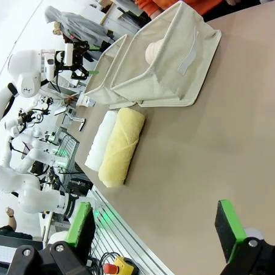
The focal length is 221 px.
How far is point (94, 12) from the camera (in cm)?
351.3
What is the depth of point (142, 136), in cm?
61.6
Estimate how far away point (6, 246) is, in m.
1.062
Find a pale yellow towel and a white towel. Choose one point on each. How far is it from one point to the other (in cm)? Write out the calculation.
Pale yellow towel: pixel (120, 146), depth ~ 58.9 cm
White towel: pixel (101, 140), depth ~ 69.9 cm
Difference in the image plane ~ 8.5 cm
Depth difference = 69.9 - 58.9 = 11.0 cm
Total distance = sqrt(difference in the image plane**2 + depth difference**2) = sqrt(8.5**2 + 11.0**2) = 13.9 cm
